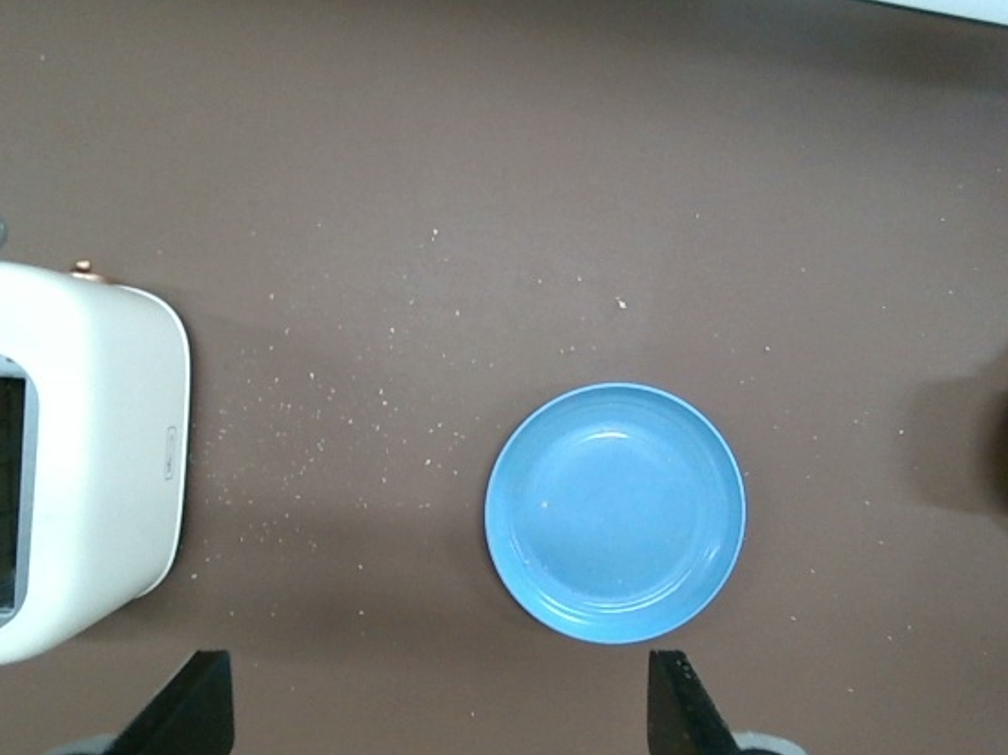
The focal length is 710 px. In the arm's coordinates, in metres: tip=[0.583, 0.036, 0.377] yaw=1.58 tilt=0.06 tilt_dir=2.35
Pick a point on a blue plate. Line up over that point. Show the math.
Blue plate: at (617, 489)
Going straight down, the gripper lands at: (455, 454)
Error right in the image ≈ 0.125 m
Error up in the image ≈ -0.030 m
Image right, in the arm's axes = (cos(yaw), sin(yaw)) = (cos(1.58), sin(1.58)) = (-0.009, 1.000)
Image up, in the arm's axes = (-sin(yaw), cos(yaw)) = (-1.000, -0.009)
Move = error right * image right + error up * image up = 0.125 * (-0.009, 1.000) + (-0.030) * (-1.000, -0.009) = (0.029, 0.125) m
Goal = tip + move = (0.583, 0.036) + (0.029, 0.125) = (0.612, 0.161) m
Length of the move = sqrt(0.029^2 + 0.125^2) = 0.128 m
Lined up to begin with (within 0.02 m)? 0.128 >= 0.02, so no
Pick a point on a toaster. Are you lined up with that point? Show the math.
Toaster: at (46, 380)
Going straight down, the gripper lands at: (455, 454)
Error right in the image ≈ -0.214 m
Error up in the image ≈ 0.066 m
Image right, in the arm's axes = (cos(yaw), sin(yaw)) = (cos(1.58), sin(1.58)) = (-0.009, 1.000)
Image up, in the arm's axes = (-sin(yaw), cos(yaw)) = (-1.000, -0.009)
Move = error right * image right + error up * image up = -0.214 * (-0.009, 1.000) + 0.066 * (-1.000, -0.009) = (-0.064, -0.215) m
Goal = tip + move = (0.583, 0.036) + (-0.064, -0.215) = (0.519, -0.179) m
Length of the move = sqrt((-0.064)^2 + (-0.215)^2) = 0.224 m
Lined up (within 0.02 m)? 0.224 >= 0.02, so no
